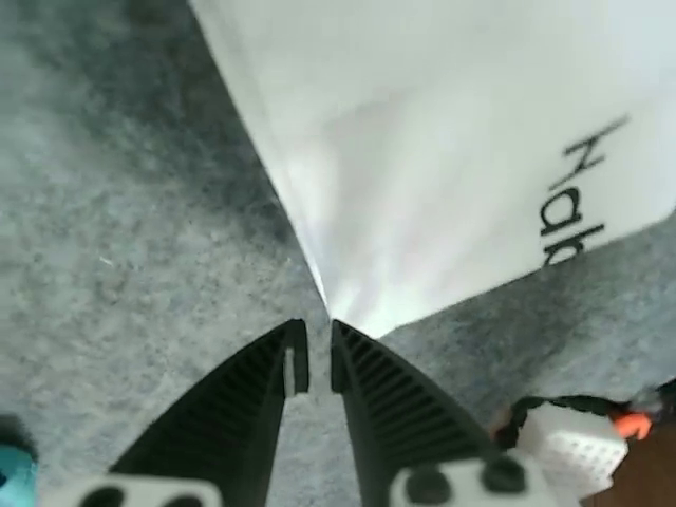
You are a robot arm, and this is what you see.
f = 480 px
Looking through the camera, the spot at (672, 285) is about 18.6 centimeters away.
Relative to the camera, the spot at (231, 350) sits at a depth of 15.8 centimeters.
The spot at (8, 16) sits 9.0 centimeters from the camera.
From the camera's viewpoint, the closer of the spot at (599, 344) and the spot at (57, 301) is the spot at (57, 301).
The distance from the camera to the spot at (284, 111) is 11.3 centimeters.
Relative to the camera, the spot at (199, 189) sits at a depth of 12.0 centimeters.
